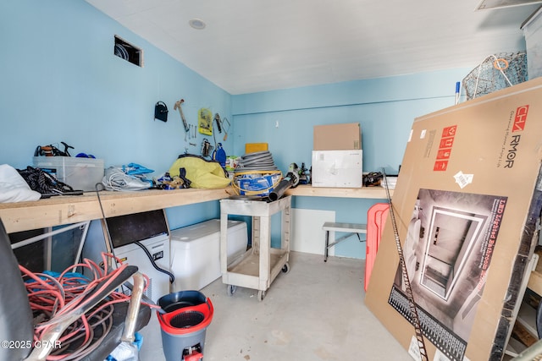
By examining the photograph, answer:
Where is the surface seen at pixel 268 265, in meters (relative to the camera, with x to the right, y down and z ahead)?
(-0.02, 0.71, 1.89)

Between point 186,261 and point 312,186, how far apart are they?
1.43 metres

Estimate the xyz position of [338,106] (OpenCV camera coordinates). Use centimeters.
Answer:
(90, -100, 300)

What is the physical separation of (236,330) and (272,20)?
2.30 m

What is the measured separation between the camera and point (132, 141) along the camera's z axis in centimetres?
193

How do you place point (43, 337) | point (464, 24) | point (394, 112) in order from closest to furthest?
point (43, 337)
point (464, 24)
point (394, 112)

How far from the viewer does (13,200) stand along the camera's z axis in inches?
35.8

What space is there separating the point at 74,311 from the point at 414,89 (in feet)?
11.1

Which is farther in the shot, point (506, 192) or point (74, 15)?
point (74, 15)

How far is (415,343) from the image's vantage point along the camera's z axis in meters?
1.28

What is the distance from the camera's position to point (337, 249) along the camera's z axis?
3.03 metres

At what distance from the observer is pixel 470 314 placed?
1.04 m

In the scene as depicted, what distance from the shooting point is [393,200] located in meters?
1.86

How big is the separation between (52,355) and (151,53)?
7.42 ft

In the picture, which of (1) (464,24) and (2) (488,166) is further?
(1) (464,24)

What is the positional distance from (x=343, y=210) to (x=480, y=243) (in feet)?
6.33

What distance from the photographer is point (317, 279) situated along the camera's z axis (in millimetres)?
2324

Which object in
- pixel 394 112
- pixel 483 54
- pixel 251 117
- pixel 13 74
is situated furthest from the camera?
pixel 251 117

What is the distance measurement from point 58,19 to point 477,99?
8.60ft

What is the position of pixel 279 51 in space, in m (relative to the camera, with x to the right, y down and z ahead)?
(0.08, -1.27, 2.19)

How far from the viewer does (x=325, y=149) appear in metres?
2.57

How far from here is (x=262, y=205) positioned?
73.9 inches

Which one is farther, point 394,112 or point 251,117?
point 251,117
